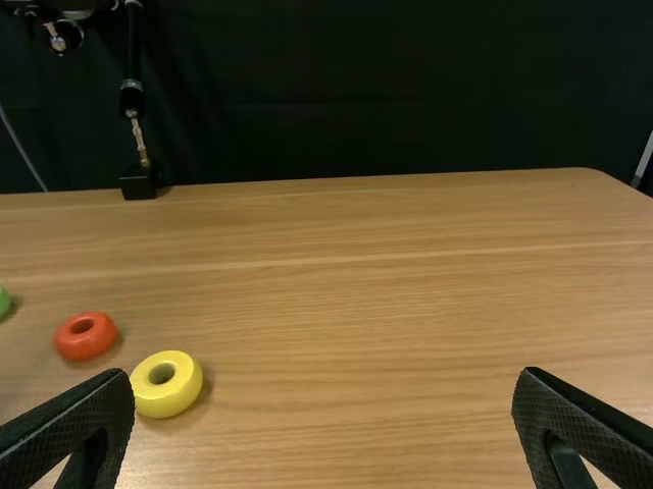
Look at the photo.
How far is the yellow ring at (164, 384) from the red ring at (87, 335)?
The distance is about 9.1 centimetres.
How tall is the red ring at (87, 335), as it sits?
It stands 2.1 centimetres high.
